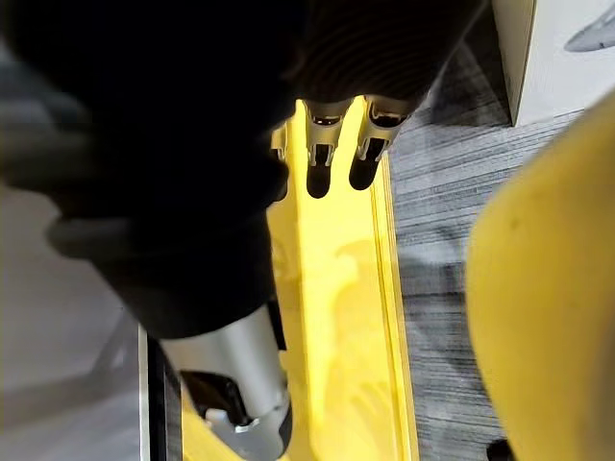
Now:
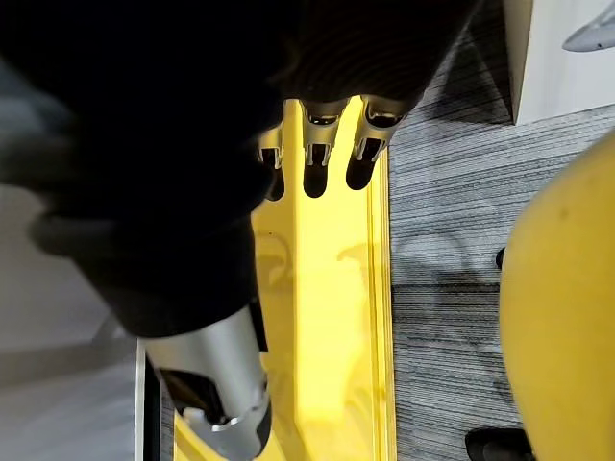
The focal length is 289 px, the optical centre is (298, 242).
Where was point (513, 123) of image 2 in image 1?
[512, 125]
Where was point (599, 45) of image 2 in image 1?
[601, 44]
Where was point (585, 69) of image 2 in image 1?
[586, 69]
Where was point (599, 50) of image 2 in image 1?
[600, 49]
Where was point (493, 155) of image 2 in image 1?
[494, 158]
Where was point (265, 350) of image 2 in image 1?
on the gripper
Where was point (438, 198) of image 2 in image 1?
[441, 204]
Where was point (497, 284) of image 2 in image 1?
hidden
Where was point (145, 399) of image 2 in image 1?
[151, 426]
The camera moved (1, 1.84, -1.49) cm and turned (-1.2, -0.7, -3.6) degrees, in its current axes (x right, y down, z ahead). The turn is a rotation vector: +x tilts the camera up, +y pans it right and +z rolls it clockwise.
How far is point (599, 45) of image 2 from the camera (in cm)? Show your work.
In image 1: (601, 44)
Lens distortion: too large to triangulate
Depth by eye ≈ 29.2 cm
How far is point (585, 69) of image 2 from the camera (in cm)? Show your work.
In image 1: (586, 69)
Lens distortion: too large to triangulate
Depth by eye ≈ 33.2 cm
